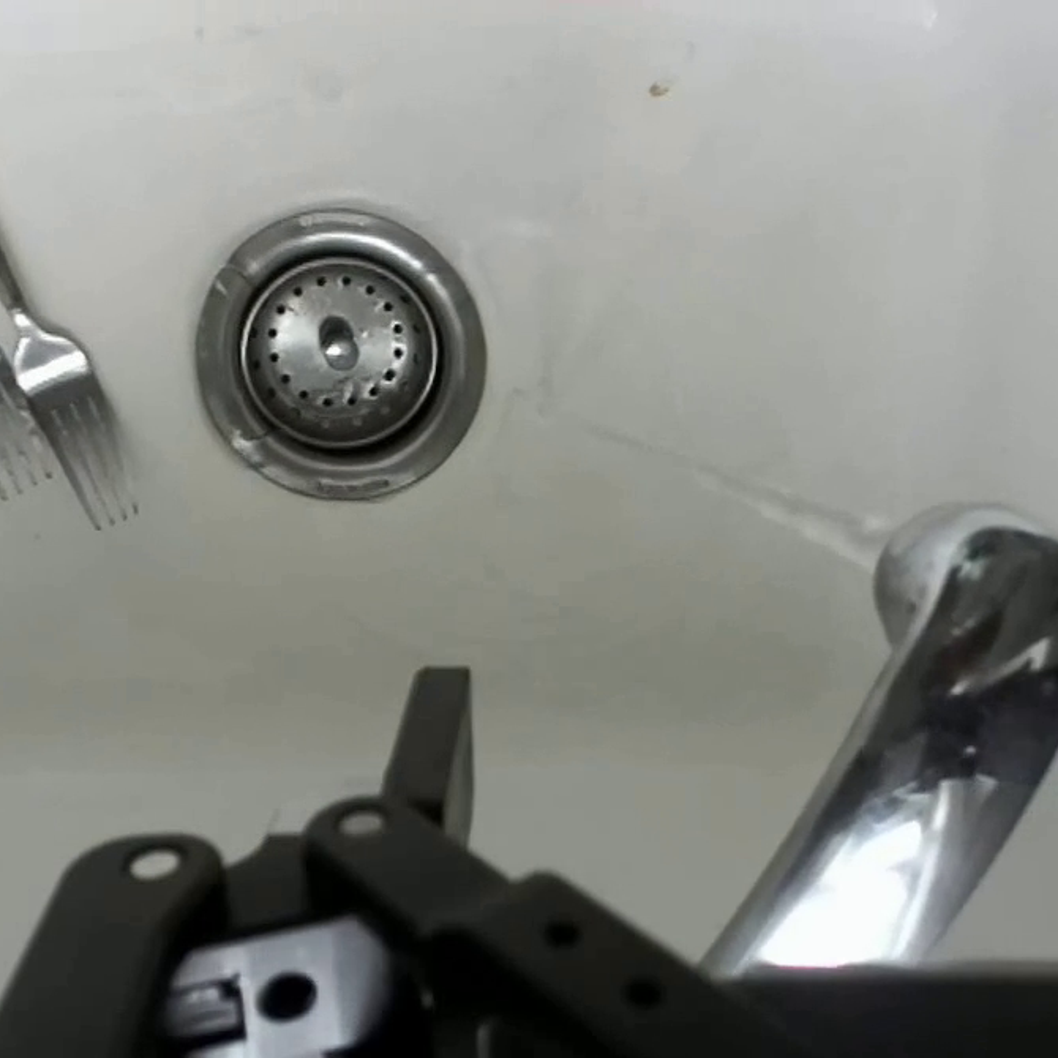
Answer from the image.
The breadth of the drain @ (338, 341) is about 4.4 inches.
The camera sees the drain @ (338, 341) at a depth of 18.2 inches.
